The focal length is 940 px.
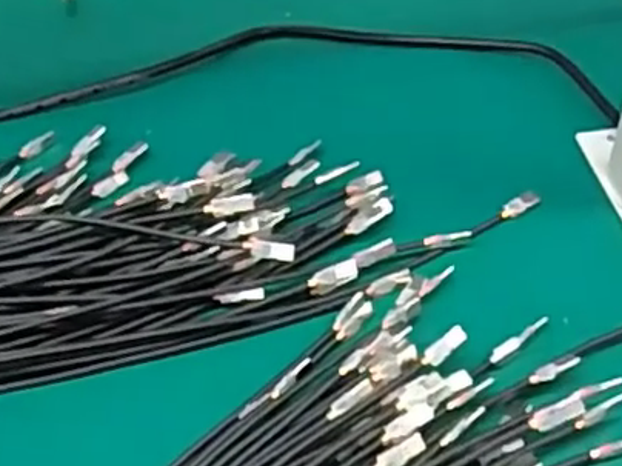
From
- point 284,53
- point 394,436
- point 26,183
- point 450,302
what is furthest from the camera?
point 284,53

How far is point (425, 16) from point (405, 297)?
0.995 feet

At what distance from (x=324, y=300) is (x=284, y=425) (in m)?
0.080

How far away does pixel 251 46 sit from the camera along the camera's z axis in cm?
59.5

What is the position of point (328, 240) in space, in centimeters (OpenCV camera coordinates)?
(0.9, 0.4, 47.8)

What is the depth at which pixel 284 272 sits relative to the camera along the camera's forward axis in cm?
46.2

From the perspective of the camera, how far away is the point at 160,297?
1.494ft

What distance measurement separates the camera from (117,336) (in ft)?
1.482

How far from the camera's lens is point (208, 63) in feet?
1.914

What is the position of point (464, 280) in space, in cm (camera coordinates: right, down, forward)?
(7.5, 2.3, 46.2)

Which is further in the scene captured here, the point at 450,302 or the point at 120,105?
the point at 120,105

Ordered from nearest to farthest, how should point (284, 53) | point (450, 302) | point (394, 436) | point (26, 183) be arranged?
1. point (394, 436)
2. point (450, 302)
3. point (26, 183)
4. point (284, 53)

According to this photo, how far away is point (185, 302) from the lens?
458 millimetres

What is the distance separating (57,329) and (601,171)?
30.0 centimetres

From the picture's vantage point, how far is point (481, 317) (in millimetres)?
446

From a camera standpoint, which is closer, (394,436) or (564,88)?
(394,436)

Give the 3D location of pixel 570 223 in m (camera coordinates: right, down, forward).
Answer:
(0.137, -0.005, 0.495)

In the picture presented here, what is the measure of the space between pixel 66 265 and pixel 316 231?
125mm

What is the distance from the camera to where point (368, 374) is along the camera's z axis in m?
0.411

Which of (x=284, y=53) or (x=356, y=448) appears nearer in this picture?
(x=356, y=448)

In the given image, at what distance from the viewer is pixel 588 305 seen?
0.458m

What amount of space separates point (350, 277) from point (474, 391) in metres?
0.087

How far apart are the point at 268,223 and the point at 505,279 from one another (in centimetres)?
12.2
